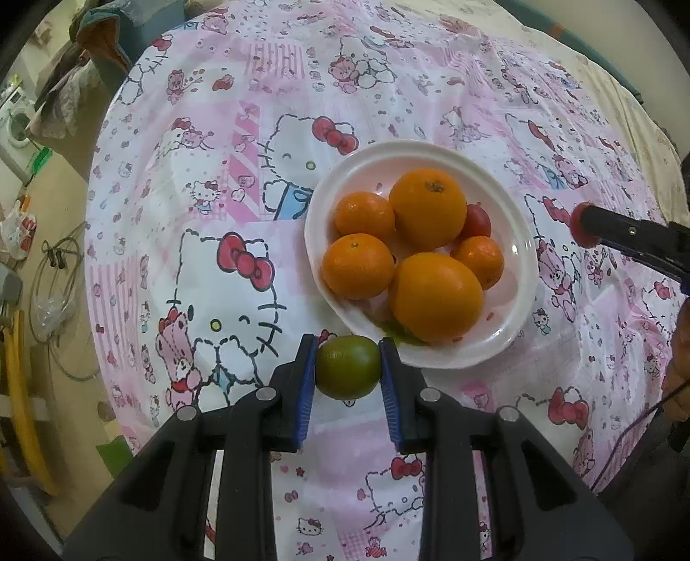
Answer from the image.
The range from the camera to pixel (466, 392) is 17.4 centimetres.
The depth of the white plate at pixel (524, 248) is 20.1 centimetres.
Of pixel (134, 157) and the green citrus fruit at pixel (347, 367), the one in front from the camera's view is the green citrus fruit at pixel (347, 367).
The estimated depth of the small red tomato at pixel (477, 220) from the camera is 19.9 centimetres.
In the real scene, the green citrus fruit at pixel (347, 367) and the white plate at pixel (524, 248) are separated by 19.8 centimetres, point to point.
